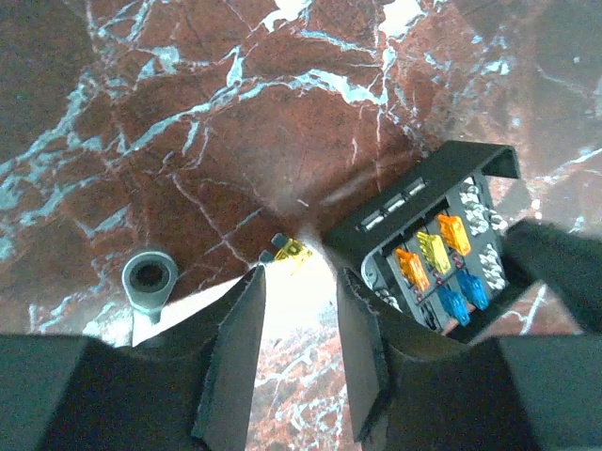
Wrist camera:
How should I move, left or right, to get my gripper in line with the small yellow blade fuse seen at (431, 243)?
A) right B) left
A)
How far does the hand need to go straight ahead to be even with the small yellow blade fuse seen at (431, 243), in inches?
0.4 in
